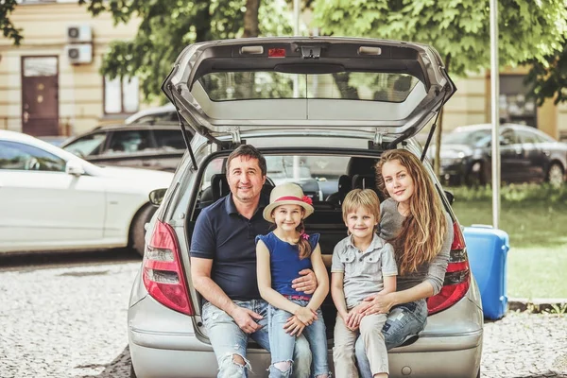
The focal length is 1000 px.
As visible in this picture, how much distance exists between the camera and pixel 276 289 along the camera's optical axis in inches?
190

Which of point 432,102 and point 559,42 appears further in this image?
point 559,42

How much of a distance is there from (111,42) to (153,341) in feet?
57.3

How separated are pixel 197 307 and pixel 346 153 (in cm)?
120

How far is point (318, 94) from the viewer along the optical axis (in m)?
5.96

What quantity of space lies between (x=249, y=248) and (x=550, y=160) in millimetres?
20801

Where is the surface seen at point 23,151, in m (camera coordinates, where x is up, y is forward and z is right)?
(0.41, 11.00, -2.86)

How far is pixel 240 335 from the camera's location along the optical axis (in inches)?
184

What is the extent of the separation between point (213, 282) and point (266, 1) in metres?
17.8

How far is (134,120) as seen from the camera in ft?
74.8

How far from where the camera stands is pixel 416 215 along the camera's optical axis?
193 inches

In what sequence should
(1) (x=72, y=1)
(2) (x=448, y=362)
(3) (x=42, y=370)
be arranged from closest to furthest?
1. (2) (x=448, y=362)
2. (3) (x=42, y=370)
3. (1) (x=72, y=1)

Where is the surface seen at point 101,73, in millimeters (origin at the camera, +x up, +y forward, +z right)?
(2493, 21547, -3918)

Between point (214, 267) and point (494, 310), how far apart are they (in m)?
3.43

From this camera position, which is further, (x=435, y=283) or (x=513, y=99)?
(x=513, y=99)

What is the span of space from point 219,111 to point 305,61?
599 mm

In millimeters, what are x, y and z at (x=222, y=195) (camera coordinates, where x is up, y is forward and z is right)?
(-35, 5730, -349)

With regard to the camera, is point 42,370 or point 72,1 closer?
point 42,370

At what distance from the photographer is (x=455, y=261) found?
196 inches

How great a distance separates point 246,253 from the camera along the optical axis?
4945mm

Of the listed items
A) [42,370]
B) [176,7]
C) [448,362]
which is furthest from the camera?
[176,7]

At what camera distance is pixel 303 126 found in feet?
17.7

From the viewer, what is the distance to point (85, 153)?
15.7 metres
